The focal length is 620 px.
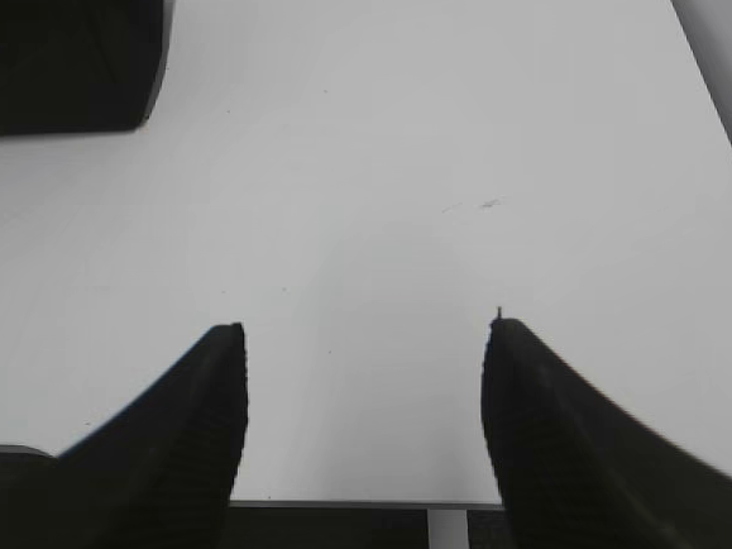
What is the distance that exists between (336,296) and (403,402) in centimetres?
7.2

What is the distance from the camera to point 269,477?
12.37 inches

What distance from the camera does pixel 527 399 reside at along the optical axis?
9.5 centimetres

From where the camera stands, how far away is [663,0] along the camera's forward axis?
0.49m

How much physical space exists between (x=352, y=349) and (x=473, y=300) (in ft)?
0.25

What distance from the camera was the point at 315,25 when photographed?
46.8cm

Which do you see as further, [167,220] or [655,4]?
[655,4]

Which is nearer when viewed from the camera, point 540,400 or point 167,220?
point 540,400

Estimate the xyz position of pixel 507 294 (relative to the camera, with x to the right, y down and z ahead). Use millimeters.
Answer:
(83, 11, 363)

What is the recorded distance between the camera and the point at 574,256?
1.232 ft

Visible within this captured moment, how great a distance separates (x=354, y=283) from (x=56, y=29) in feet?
0.77

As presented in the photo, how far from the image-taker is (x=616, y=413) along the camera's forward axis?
0.09 meters

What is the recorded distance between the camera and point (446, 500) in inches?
12.22

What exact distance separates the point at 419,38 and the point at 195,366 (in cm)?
41.8

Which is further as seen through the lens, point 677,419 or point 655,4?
point 655,4

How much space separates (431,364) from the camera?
0.34m

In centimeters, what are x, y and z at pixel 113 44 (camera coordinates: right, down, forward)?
(-15.9, -14.5, 38.9)
